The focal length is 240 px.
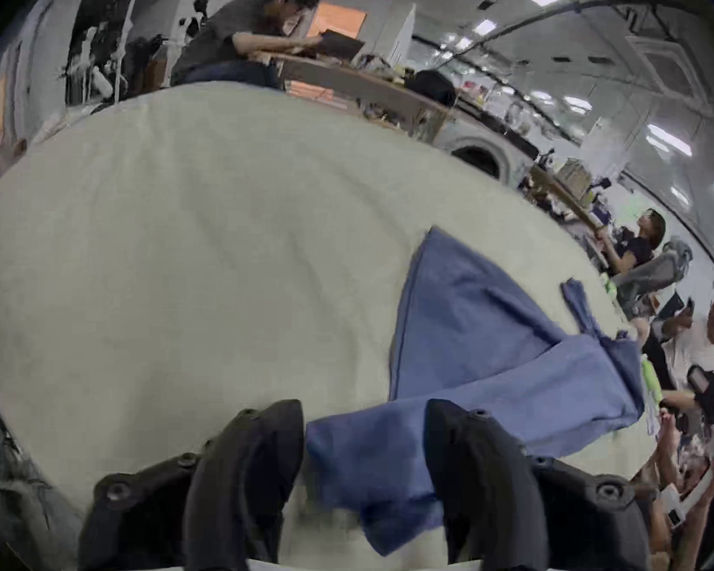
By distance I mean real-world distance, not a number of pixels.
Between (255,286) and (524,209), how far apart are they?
97.4cm

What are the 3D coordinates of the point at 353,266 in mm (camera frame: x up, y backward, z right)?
(16, -205, -3)

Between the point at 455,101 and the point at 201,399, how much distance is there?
56.91 inches

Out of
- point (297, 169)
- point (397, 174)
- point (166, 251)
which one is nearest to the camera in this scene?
point (166, 251)

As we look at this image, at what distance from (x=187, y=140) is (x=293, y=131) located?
7.65 inches

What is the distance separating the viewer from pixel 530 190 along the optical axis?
4.049 ft

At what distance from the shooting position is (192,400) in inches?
4.03

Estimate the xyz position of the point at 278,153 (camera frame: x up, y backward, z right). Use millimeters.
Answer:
(186, -301, -110)

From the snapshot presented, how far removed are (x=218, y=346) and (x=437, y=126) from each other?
141.0 centimetres

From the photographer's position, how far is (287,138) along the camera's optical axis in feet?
1.140

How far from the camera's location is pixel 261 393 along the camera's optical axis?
11.9 cm

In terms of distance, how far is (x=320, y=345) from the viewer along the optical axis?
0.150 meters

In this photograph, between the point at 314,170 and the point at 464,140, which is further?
the point at 464,140

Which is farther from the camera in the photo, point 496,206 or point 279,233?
point 496,206

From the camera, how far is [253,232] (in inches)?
7.48

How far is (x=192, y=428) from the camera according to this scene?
94mm

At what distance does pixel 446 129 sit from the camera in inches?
42.16

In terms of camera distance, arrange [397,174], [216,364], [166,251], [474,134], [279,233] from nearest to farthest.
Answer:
1. [216,364]
2. [166,251]
3. [279,233]
4. [397,174]
5. [474,134]

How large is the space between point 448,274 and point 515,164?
4.559 ft

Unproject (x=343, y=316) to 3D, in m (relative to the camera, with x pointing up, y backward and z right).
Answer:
(-0.021, -0.169, -0.009)

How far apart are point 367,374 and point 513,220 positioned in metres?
0.602

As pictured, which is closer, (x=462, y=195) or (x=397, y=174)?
(x=397, y=174)

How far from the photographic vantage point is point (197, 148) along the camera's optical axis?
24.9cm
